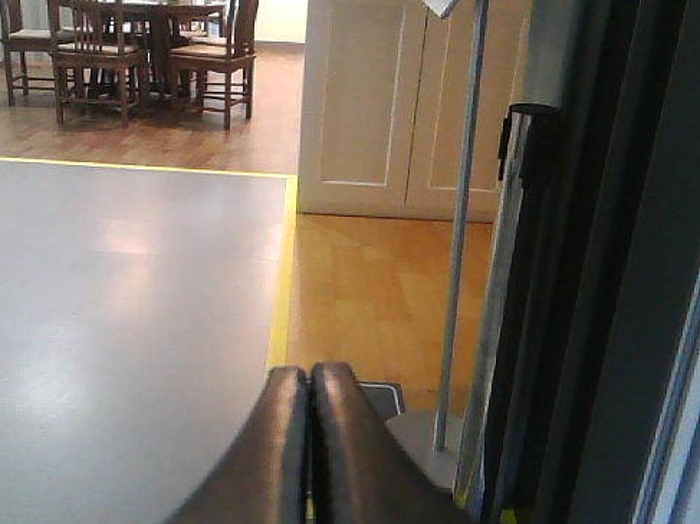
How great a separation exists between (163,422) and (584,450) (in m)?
1.397

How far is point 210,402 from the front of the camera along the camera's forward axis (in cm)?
175.2

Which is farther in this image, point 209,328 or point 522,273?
point 209,328

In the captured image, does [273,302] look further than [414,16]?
No

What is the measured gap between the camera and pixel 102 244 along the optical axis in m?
2.560

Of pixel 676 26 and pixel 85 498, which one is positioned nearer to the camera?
pixel 676 26

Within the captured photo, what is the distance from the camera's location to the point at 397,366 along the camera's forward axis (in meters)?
1.993

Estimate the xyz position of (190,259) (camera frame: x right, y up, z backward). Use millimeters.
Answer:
(-567, 9, -2508)

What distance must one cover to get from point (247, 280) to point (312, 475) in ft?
7.558

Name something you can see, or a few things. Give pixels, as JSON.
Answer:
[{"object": "metal stand", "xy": [457, 239]}]

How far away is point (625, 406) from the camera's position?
400 millimetres

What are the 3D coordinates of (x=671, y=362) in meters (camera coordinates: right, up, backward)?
(0.162, -0.051, -0.377)

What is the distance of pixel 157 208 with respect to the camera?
295.0cm

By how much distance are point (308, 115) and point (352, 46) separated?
330 millimetres

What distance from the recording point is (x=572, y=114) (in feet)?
3.345

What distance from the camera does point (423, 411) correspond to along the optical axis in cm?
174.4

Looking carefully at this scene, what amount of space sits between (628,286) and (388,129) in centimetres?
263.3

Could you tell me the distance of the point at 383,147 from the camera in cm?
298.6
